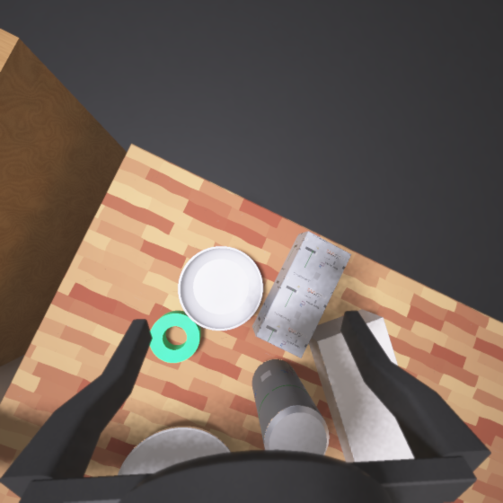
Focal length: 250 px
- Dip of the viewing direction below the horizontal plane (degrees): 84
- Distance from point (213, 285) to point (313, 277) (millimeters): 139
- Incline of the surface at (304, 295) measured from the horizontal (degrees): 0
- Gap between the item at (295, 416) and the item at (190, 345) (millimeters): 90
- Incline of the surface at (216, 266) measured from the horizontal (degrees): 0
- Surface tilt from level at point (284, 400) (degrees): 90
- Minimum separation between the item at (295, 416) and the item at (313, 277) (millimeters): 23
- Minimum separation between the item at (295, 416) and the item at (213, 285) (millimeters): 68
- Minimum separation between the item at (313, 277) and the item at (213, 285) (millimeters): 9
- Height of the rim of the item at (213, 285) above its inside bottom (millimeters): 19
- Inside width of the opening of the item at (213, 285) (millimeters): 109
